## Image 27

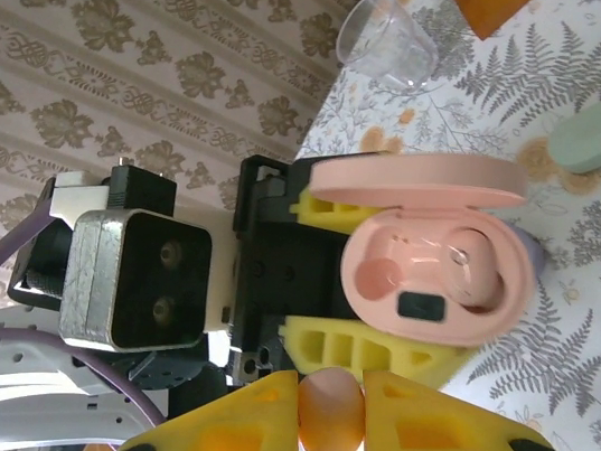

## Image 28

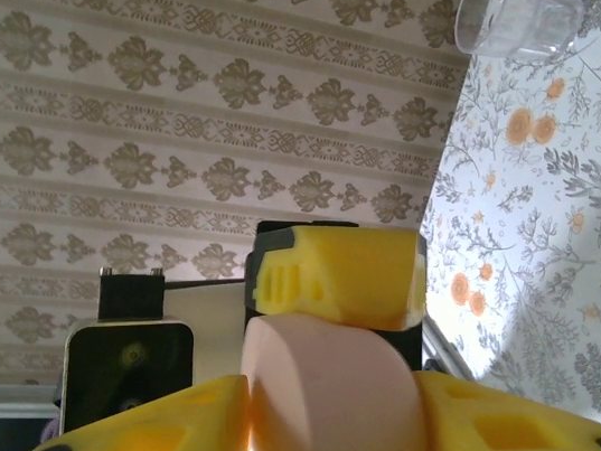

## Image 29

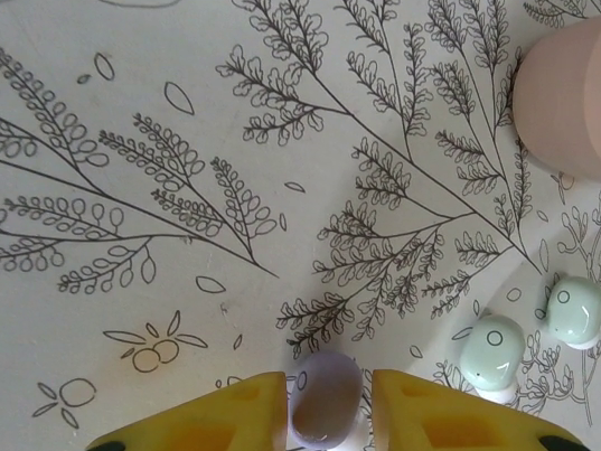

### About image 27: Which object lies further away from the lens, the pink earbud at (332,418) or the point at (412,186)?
The point at (412,186)

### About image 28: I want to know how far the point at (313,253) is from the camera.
About 4.2 inches

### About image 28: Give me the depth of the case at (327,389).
About 3.0 inches

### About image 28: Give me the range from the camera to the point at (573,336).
About 14.0 inches

